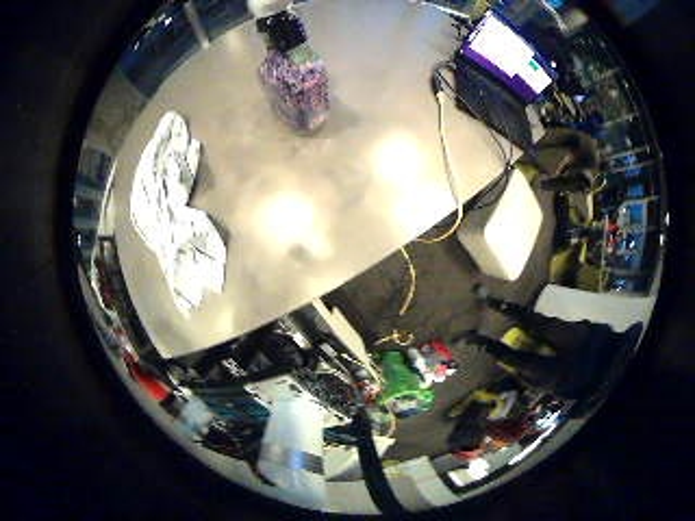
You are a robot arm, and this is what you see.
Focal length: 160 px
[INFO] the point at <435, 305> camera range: 40.3 in
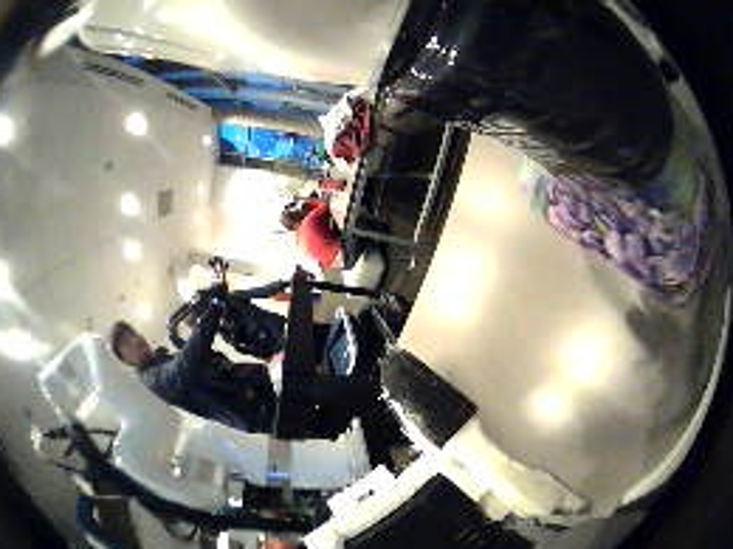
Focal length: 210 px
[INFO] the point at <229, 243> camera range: 204.1 in
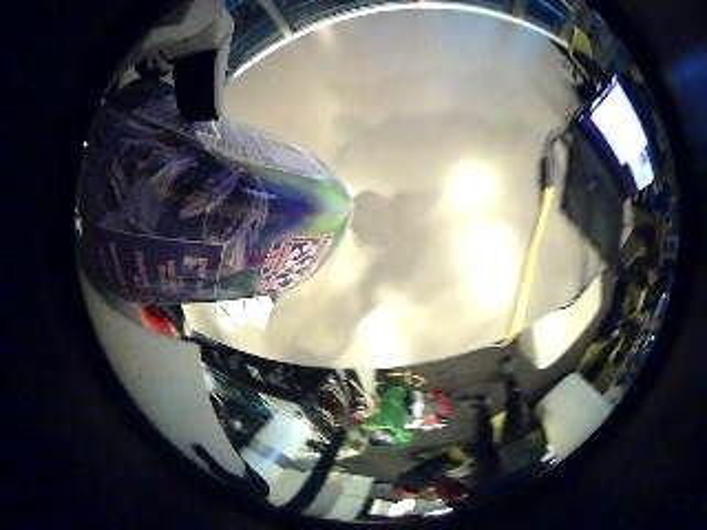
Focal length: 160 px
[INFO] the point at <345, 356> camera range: 9.9 in
